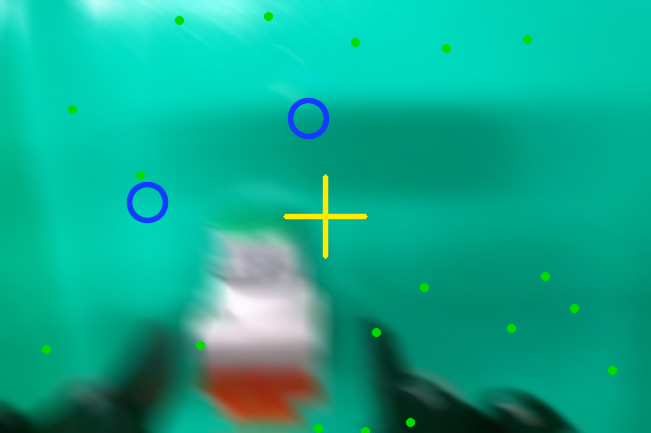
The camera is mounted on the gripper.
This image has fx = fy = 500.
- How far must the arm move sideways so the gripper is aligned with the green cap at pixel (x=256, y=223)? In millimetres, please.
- left: 3 mm
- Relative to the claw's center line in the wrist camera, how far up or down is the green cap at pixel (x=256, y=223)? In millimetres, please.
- up: 51 mm
